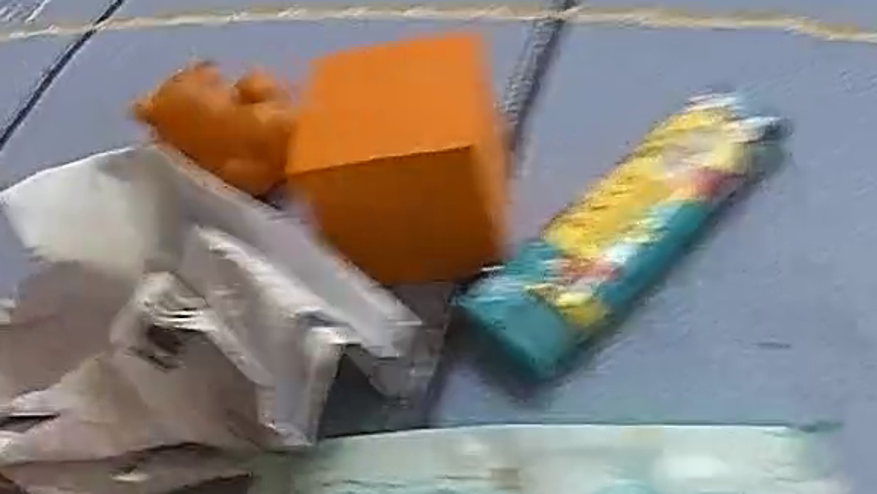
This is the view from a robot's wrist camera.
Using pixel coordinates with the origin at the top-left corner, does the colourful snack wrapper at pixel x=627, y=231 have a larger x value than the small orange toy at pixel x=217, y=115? yes
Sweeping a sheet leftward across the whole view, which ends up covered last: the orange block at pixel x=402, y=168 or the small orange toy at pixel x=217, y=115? the small orange toy
